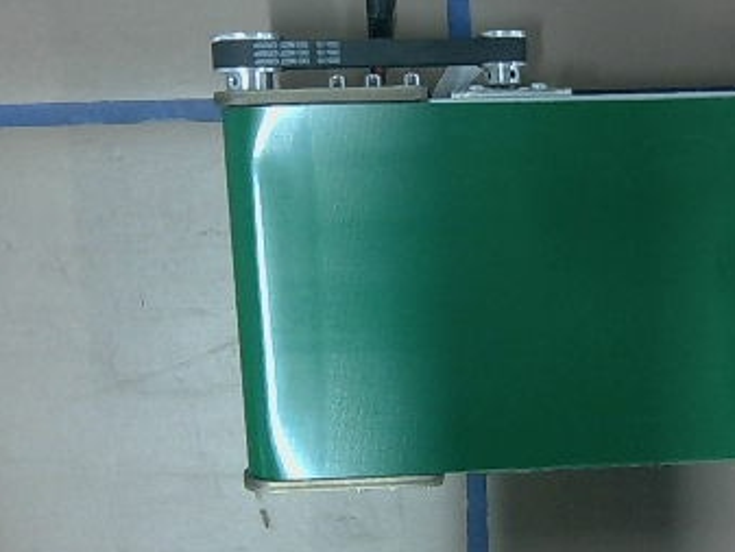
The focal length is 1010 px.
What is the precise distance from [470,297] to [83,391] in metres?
0.200

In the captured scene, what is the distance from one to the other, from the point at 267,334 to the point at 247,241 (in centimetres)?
3.7

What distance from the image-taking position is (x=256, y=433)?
1.356 ft

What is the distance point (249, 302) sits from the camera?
40.5 centimetres

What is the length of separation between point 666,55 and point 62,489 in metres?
0.347

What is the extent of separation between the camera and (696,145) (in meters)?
0.383

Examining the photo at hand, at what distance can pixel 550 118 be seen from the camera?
385 mm

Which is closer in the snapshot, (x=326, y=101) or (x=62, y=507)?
(x=326, y=101)

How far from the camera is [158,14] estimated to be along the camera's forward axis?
0.459 m

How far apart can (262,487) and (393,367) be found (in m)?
0.074

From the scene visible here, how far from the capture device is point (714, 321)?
1.290 ft

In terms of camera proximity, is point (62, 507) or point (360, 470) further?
point (62, 507)

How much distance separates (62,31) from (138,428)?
0.182m

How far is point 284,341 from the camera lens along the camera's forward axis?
1.324 ft

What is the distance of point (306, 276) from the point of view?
399 millimetres

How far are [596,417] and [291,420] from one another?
123mm

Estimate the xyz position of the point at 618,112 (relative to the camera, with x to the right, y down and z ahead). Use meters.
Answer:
(0.096, -0.063, 0.383)

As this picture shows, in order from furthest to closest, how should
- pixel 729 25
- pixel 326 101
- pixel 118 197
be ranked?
pixel 118 197 → pixel 729 25 → pixel 326 101

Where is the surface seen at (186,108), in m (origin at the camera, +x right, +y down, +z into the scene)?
(-0.080, -0.075, 0.465)

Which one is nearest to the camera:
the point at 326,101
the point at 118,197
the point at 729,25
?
the point at 326,101

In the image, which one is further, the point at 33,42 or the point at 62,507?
the point at 62,507

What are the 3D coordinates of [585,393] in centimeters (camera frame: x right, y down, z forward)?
(8.8, 4.8, 40.0)

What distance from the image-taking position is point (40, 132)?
471 mm
